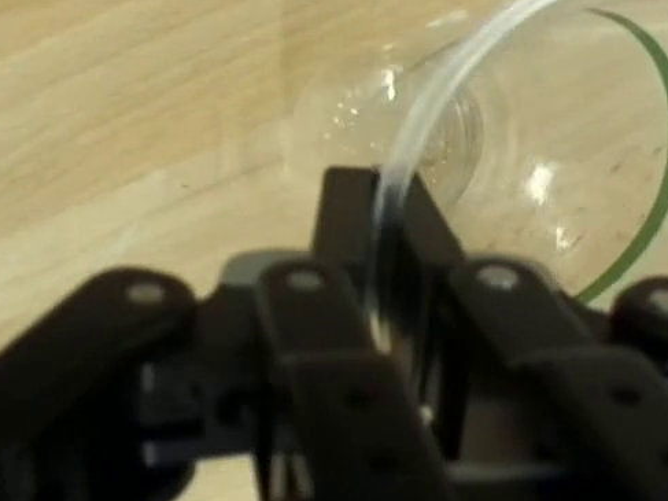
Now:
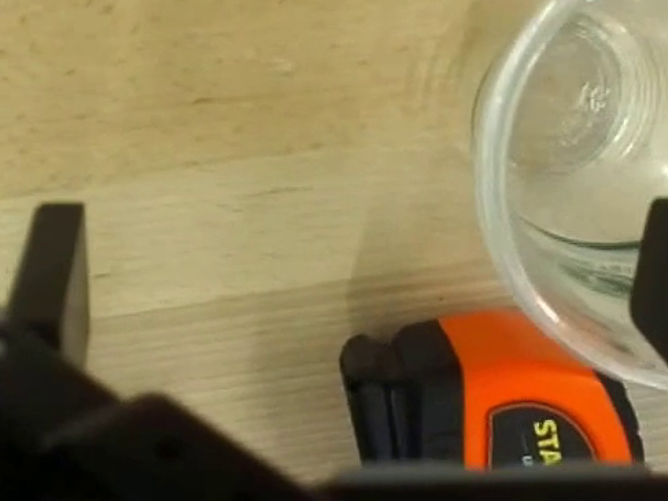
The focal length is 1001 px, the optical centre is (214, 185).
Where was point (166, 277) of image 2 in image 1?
out of view
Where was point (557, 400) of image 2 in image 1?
out of view
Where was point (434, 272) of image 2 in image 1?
out of view
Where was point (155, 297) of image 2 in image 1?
out of view
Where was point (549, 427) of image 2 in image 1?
out of view
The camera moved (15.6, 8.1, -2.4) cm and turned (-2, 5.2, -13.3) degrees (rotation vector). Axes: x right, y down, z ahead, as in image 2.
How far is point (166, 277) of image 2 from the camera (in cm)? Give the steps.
Same point in image 1: out of view, so can't triangulate
Depth by eye ≈ 31.2 cm
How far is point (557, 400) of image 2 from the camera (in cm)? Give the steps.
Same point in image 1: out of view, so can't triangulate
Depth by eye ≈ 26.9 cm
